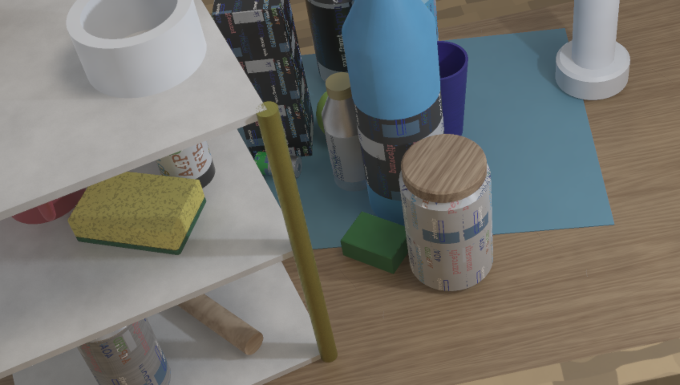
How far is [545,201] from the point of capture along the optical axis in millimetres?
1032

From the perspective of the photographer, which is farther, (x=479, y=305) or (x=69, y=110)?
(x=479, y=305)

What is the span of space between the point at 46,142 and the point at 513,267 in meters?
0.490

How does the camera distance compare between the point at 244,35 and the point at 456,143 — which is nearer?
the point at 456,143

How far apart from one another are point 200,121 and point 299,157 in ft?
1.314

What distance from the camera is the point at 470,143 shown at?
2.955 feet

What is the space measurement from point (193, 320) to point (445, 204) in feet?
0.956

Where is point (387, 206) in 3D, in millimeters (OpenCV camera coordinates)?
(51, 15, 1021)

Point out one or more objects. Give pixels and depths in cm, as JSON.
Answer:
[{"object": "sponge", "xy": [139, 212], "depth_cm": 82.9}, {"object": "jar", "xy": [447, 211], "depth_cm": 87.4}]

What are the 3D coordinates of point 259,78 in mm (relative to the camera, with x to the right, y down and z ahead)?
(-88, -124, 1044)

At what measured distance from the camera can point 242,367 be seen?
0.929 meters

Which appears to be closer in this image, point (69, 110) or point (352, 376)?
point (69, 110)

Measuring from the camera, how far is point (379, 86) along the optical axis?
2.938 feet

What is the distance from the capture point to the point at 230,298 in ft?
3.246

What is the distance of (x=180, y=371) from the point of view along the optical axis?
3.068 feet

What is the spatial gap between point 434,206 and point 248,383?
0.804 ft

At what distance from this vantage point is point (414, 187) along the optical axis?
2.868 feet

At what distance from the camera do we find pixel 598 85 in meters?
1.109
